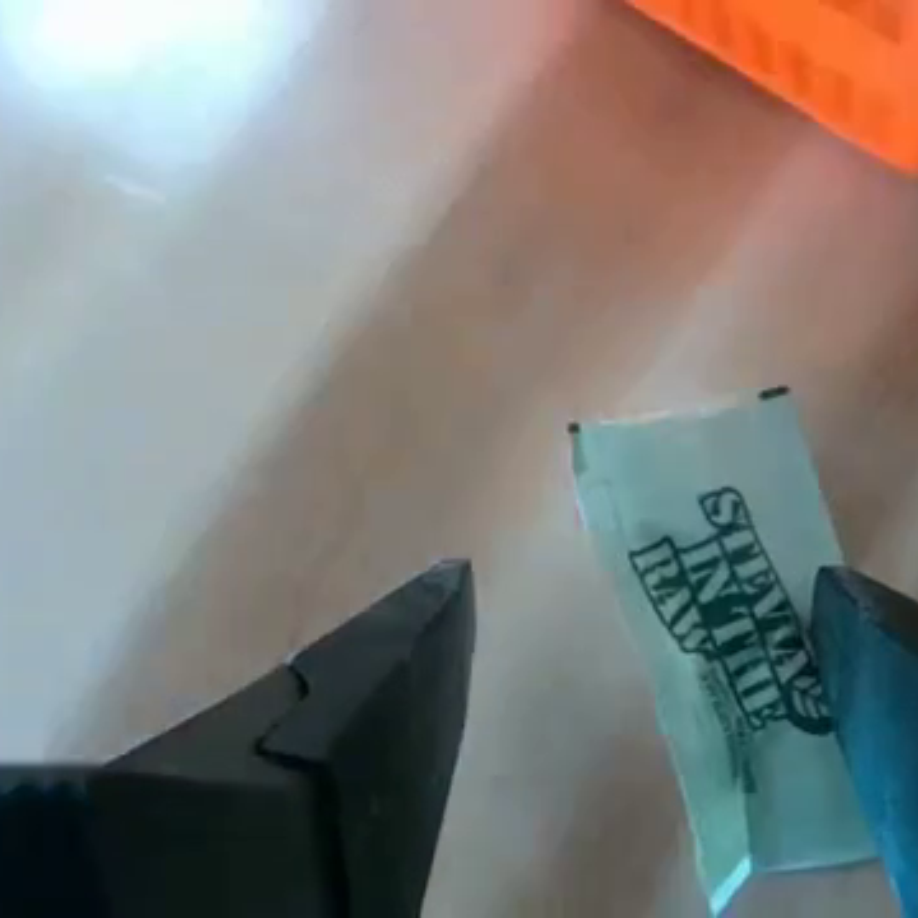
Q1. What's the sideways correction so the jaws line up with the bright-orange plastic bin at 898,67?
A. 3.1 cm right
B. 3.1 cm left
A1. A.

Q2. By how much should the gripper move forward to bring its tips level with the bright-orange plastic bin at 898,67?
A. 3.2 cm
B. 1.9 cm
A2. B.

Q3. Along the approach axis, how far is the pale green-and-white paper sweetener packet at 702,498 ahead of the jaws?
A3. 0.8 cm.

